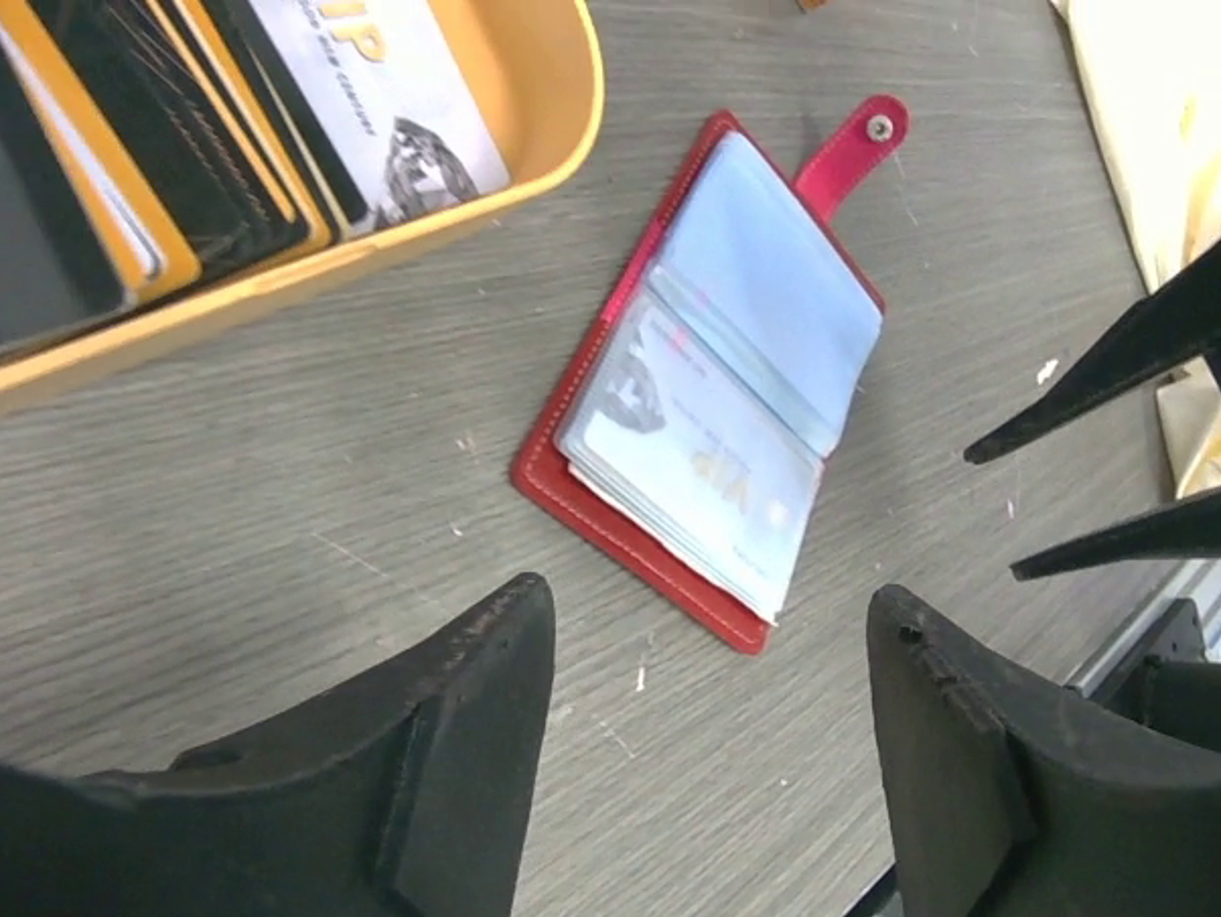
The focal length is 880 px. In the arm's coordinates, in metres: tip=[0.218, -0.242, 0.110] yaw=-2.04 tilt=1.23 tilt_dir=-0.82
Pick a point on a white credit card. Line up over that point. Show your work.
White credit card: pixel (366, 55)
Going straight down, the gripper lands at: (442, 623)
Gap right in the picture ~ -0.039 m
Gap up in the picture ~ 0.128 m
Picture right, in the arm's axes = (cos(yaw), sin(yaw)) = (cos(-2.04), sin(-2.04)) = (-0.452, -0.892)
Picture up, in the arm's axes = (-sin(yaw), cos(yaw)) = (0.892, -0.452)
Move = gap right * picture right + gap up * picture up = -0.039 * (-0.452, -0.892) + 0.128 * (0.892, -0.452) = (0.132, -0.023) m
Target = tip + move = (0.218, -0.242) + (0.132, -0.023) = (0.350, -0.265) m
Distance to move = sqrt(0.132**2 + (-0.023)**2) = 0.134 m
Lined up before the move (within 0.02 m)? 0.134 >= 0.02, so no
